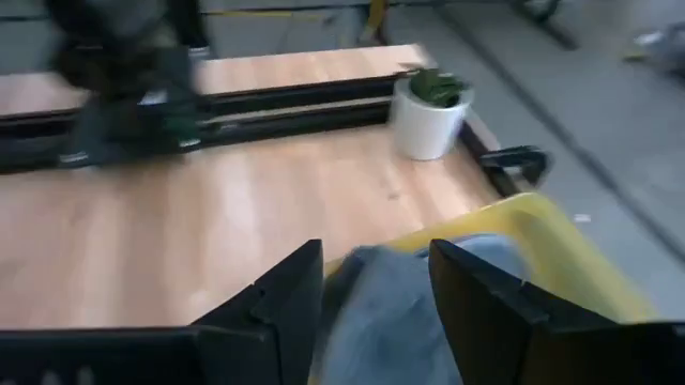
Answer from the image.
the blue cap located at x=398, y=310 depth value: 200 mm
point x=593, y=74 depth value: 2284 mm
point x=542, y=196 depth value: 296 mm
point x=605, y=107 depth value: 2051 mm
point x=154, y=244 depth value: 308 mm
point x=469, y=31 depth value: 2520 mm
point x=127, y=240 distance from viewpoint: 308 mm
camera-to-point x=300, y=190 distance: 361 mm
